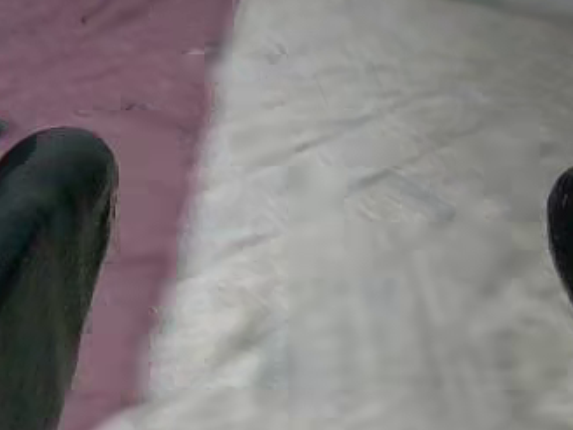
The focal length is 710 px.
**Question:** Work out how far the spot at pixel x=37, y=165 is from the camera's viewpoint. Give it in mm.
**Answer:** 86mm

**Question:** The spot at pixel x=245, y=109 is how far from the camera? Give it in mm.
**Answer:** 870mm

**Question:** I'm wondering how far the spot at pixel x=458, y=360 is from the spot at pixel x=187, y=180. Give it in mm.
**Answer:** 307mm

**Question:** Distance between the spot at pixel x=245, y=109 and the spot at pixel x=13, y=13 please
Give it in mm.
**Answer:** 333mm

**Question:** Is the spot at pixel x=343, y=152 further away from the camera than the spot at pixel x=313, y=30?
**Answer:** no

